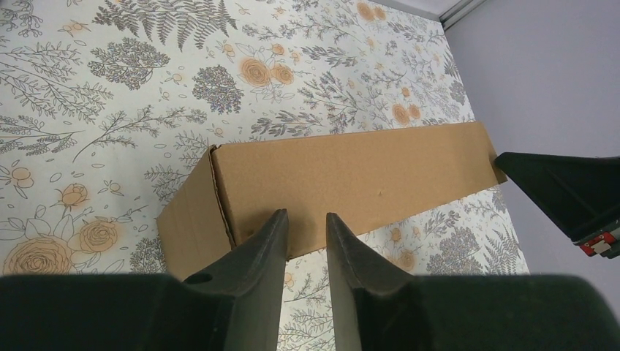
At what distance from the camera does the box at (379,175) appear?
~192 mm.
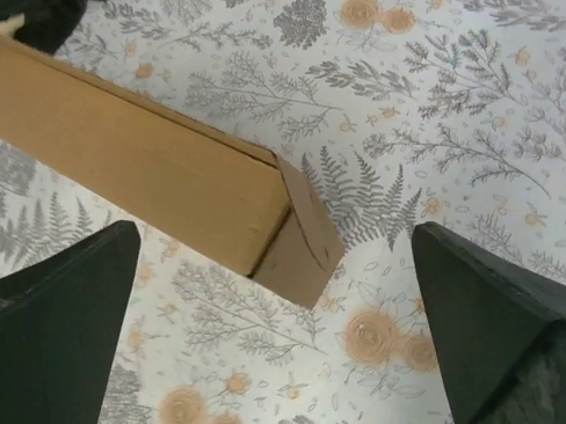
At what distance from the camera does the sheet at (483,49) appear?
~466 mm.
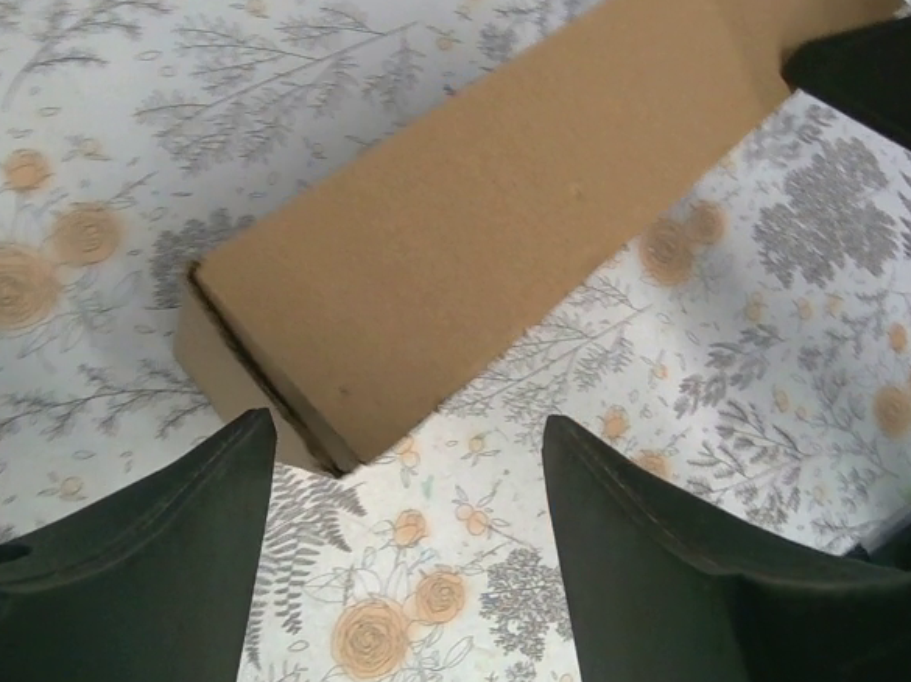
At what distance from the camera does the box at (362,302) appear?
~160 mm.
